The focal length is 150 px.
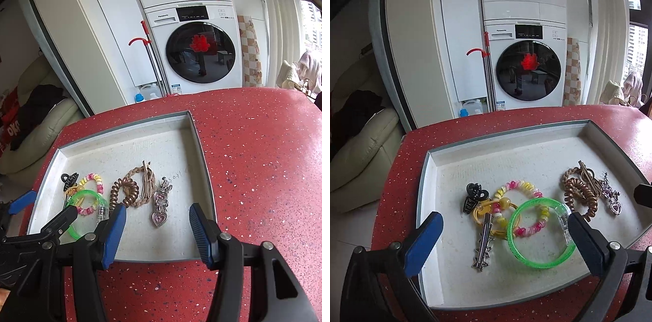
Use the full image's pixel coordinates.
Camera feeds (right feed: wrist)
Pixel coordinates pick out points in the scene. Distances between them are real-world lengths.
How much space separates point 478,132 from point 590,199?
0.769 ft

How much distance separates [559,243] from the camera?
0.132 meters

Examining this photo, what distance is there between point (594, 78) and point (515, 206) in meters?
1.243

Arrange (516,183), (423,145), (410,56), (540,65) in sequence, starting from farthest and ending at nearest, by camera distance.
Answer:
(540,65)
(410,56)
(423,145)
(516,183)

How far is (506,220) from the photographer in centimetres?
16.1

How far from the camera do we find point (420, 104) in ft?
2.580

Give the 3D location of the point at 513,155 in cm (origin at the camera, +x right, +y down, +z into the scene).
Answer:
(3.5, -0.9, 23.6)

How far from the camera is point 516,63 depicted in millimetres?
909

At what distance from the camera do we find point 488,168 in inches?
8.82

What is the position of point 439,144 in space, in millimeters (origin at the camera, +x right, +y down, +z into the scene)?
(-105, -34, 297)

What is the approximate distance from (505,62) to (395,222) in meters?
1.078

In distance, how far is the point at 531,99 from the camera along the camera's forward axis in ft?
3.642

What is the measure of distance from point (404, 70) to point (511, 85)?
0.745 meters

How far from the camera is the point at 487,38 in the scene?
2.125 feet

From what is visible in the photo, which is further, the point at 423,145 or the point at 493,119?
the point at 493,119

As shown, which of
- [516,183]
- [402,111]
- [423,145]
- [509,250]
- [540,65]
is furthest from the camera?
[540,65]

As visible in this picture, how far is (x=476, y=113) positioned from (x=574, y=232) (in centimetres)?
110.1

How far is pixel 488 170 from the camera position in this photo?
0.221m

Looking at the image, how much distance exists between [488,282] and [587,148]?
0.813 ft

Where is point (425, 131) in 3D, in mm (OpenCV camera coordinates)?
(-160, -72, 344)

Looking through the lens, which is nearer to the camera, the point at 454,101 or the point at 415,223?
the point at 415,223

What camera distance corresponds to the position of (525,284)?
109 millimetres

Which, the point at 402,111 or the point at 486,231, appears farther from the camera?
the point at 402,111
